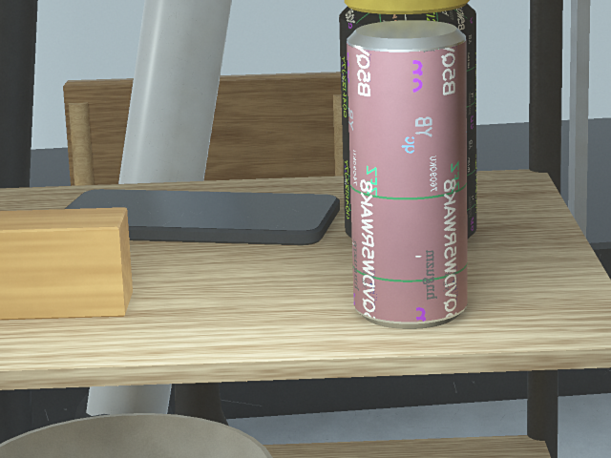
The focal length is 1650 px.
[request] I'm curious how wide the can is. (in centimetres) Return JSON.
[reply] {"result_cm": 5.2}
[request] How long do you think the can is? (in centimetres) Return JSON.
[reply] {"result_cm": 14.0}
[request] Which one is more in the foreground, the phone or the can? Return JSON.
[reply] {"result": "can"}
[request] What's the as-the-crow-flies distance from the can near (409, 172) to the phone near (219, 216)? (in centimetres) Return JSON.
[reply] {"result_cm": 20.4}
